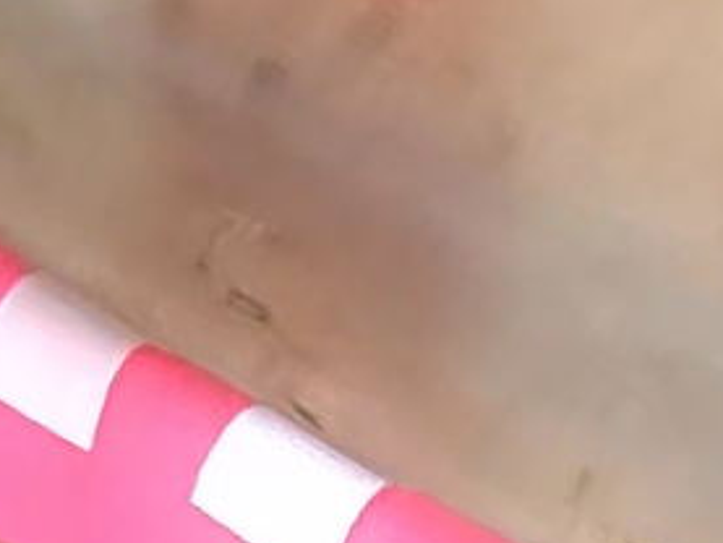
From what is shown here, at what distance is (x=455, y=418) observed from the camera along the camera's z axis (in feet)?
2.494

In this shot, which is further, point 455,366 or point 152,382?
point 455,366

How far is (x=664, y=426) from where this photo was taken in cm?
68.5

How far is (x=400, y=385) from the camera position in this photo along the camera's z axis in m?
0.771

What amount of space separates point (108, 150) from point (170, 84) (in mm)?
83

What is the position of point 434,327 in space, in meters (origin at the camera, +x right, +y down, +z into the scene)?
(0.032, 0.025, 0.734)

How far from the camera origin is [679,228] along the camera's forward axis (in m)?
0.616

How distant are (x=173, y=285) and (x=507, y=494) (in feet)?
0.649

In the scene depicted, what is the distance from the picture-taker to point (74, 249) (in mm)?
874

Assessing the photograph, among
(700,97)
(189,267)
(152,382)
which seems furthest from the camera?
(189,267)

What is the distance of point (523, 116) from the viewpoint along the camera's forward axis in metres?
0.622

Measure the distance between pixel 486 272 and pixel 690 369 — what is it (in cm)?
9.4

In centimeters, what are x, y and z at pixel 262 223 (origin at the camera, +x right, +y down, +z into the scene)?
(-4.6, -2.2, 75.3)

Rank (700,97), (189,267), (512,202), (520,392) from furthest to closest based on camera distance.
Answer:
(189,267) → (520,392) → (512,202) → (700,97)

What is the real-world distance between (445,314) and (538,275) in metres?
0.063

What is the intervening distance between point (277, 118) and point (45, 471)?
0.233m

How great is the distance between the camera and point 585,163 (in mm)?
622

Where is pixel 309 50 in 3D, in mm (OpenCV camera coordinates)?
(-21, -91, 668)

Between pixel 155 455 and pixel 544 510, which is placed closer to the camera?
pixel 155 455

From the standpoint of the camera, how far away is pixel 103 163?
0.802m

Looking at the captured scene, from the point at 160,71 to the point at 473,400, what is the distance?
0.206 m

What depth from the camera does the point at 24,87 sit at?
0.810 metres

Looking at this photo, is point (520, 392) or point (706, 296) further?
point (520, 392)
